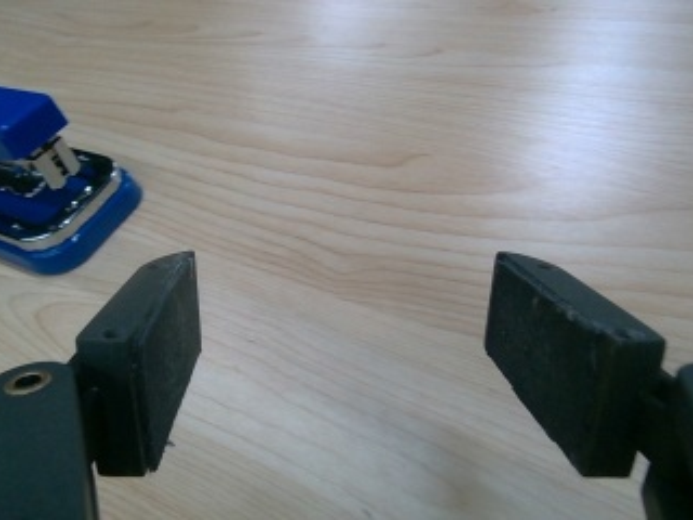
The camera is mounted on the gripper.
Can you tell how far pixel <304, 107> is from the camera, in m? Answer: 0.242
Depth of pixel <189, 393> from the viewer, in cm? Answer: 14.1
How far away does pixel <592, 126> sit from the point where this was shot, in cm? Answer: 21.8
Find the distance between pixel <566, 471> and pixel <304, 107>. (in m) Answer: 0.194
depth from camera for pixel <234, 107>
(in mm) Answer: 246
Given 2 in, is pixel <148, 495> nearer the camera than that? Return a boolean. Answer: False
